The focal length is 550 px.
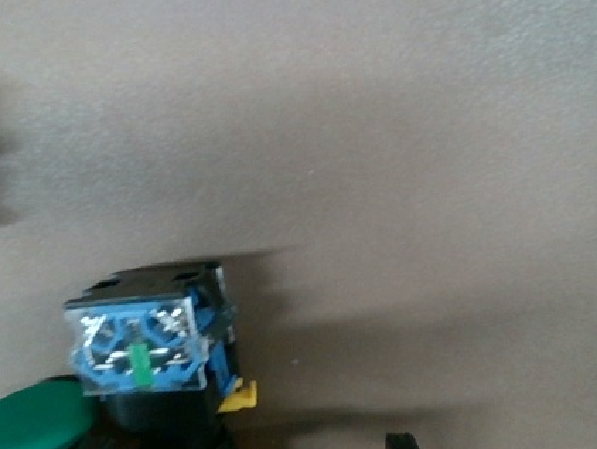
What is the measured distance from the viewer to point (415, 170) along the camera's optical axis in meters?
0.140

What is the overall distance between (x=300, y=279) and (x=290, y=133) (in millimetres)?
40

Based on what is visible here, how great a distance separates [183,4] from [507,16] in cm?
7.7

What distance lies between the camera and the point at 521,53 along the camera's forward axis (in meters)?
0.130

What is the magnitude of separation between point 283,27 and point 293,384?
9.8 cm

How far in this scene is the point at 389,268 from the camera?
0.483 ft

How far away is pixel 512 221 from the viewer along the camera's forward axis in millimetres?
140

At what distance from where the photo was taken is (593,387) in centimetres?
14.7

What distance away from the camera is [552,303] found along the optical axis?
143mm

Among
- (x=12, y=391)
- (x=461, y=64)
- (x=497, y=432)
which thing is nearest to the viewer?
(x=461, y=64)

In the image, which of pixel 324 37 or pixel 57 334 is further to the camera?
pixel 57 334

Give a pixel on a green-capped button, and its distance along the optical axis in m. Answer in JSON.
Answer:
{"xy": [21, 435], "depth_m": 0.141}

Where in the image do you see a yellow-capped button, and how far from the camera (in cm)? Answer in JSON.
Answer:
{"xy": [163, 405], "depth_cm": 13.4}

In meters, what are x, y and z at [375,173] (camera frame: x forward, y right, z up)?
(0.141, 0.020, 0.013)

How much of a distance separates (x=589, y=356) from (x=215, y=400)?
100mm

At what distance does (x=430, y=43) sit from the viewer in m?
0.132

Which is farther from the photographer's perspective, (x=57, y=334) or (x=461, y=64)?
(x=57, y=334)

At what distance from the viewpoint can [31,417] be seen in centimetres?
14.7

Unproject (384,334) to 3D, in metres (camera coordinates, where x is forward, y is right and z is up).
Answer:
(0.152, 0.024, -0.031)
